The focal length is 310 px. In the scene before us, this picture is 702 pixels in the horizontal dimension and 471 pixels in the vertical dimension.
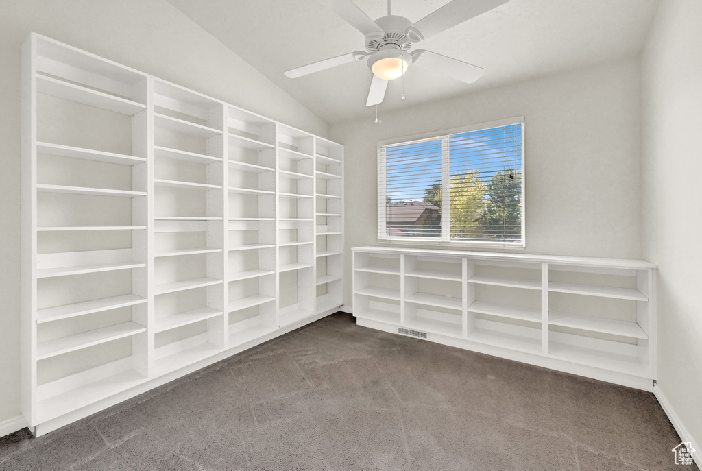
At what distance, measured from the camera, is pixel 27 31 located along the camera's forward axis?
2076 millimetres

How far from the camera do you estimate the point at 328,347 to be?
3281 millimetres

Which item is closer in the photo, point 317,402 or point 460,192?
point 317,402

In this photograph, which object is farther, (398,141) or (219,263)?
(398,141)

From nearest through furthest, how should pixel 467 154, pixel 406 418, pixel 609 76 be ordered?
pixel 406 418 → pixel 609 76 → pixel 467 154

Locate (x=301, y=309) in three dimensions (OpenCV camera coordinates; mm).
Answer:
(-638, 964, 4078)

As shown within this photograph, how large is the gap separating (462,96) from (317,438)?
11.8ft

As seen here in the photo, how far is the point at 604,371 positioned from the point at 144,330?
370cm

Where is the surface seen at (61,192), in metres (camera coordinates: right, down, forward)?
(-2.05, -0.31, 2.22)

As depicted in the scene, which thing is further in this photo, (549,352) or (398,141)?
(398,141)

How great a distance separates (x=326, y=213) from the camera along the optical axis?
4.43 metres

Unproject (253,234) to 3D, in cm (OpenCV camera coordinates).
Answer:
(-112, -2, 360)

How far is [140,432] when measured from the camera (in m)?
1.98

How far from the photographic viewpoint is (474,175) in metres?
3.55

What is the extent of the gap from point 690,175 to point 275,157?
3.27 meters

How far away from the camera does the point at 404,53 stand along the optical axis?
1.78m

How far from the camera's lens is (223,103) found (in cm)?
289

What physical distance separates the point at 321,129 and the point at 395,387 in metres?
3.49

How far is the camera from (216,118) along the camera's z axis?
2992 millimetres

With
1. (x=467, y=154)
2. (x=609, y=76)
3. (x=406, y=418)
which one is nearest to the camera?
(x=406, y=418)

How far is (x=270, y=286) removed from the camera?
353 centimetres

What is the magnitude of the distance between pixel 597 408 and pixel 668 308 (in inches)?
33.7

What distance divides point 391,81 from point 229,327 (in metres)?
3.25
